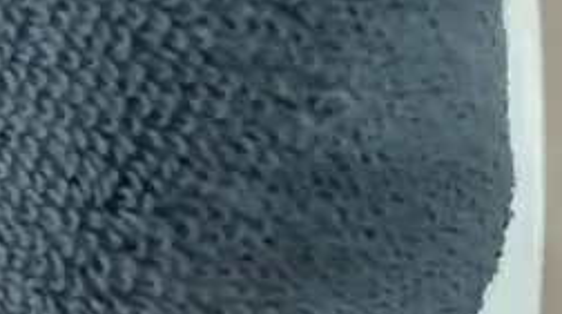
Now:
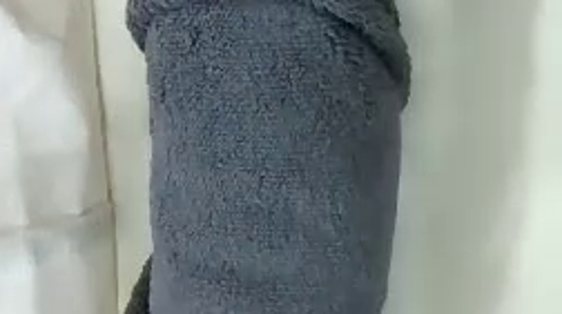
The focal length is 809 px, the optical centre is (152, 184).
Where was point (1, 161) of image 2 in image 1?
out of view
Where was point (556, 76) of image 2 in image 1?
hidden
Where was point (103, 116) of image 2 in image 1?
hidden
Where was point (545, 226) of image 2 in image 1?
hidden
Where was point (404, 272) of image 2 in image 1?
hidden
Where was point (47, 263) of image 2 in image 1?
out of view
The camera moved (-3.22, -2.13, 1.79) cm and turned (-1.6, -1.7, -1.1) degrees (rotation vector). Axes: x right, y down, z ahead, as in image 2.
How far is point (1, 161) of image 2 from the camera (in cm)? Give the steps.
Same point in image 1: out of view, so can't triangulate
Estimated depth ≈ 27.4 cm
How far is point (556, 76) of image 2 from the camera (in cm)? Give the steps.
Same point in image 1: hidden, so can't triangulate
Estimated depth ≈ 22.4 cm
